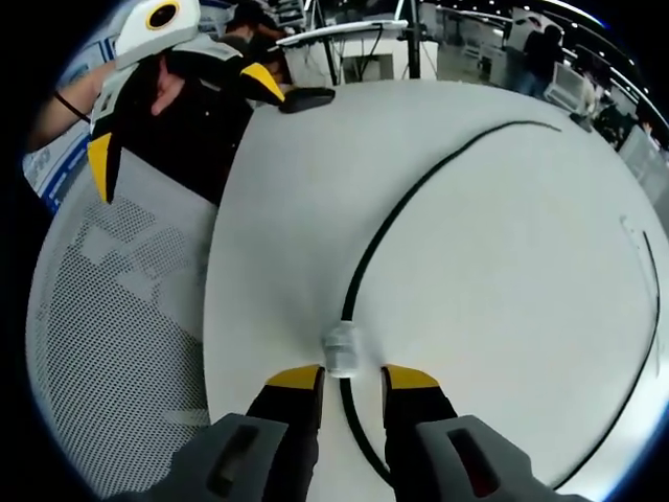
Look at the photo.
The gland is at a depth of 110 mm.
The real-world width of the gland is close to 18 mm.
